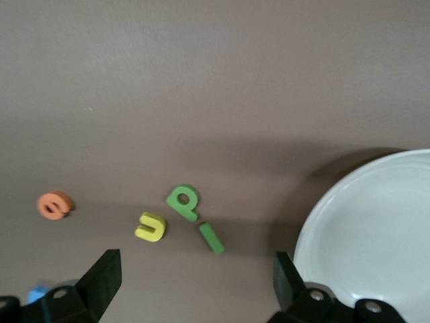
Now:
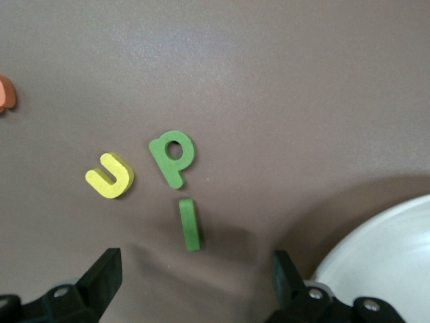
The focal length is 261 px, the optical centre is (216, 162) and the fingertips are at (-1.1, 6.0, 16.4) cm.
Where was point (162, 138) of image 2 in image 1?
[173, 195]
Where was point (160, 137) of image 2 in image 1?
[172, 194]
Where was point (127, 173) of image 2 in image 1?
[161, 223]
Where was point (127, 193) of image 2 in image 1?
[165, 233]
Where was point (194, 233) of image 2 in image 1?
[217, 242]
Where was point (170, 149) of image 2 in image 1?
[181, 198]
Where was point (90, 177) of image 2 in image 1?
[138, 233]
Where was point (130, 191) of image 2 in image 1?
[166, 231]
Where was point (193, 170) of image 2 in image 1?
[200, 205]
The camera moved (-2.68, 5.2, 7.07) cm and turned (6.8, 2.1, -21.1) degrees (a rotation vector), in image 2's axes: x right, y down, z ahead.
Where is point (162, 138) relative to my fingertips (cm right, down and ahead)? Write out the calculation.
Same point in image 1: (173, 195)
Lens distortion: small
Corrected for the turn = (173, 195) rotated by (-6.8, -2.1, 21.1) degrees = (147, 207)
Disparity in y = 207 - 138 = 69 px
Pixels from centre = 207 - 162 = 45 px
Depth = (focal length * move down - pixels from centre * move ahead) / disparity = (261 * 5.2 - 45 * 7.07) / 69 = (1357.2 - 318.15) / 69 = 1039.05 / 69 = 15.1 cm
Right of the camera = (x - centre x) * depth / focal length = (162 - 216) * 15.1 / 261 = -3.1 cm
Down from the camera = (y - centre y) * depth / focal length = (138 - 162) * 15.1 / 261 = -1.4 cm
Offset = (right, down, depth) - fingertips = (-3.1, -1.4, 15.1) - (-1.1, 6.0, 16.4) = (-2.0, -7.4, -1.3) cm
Is that point where the fingertips would close? no
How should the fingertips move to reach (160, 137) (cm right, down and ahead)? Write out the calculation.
Same point in image 1: (172, 194)
Lens distortion: small
Corrected for the turn = (172, 194) rotated by (-6.8, -2.1, 21.1) degrees = (147, 205)
Disparity in y = 205 - 137 = 68 px
Pixels from centre = 205 - 162 = 43 px
Depth = (focal length * move down - pixels from centre * move ahead) / disparity = (261 * 5.2 - 43 * 7.07) / 68 = (1357.2 - 304.01) / 68 = 1053.19 / 68 = 15.5 cm
Right of the camera = (x - centre x) * depth / focal length = (160 - 216) * 15.5 / 261 = -3.3 cm
Down from the camera = (y - centre y) * depth / focal length = (137 - 162) * 15.5 / 261 = -1.5 cm
Offset = (right, down, depth) - fingertips = (-3.3, -1.5, 15.5) - (-1.1, 6.0, 16.4) = (-2.2, -7.5, -0.9) cm
Is that point where the fingertips would close? no
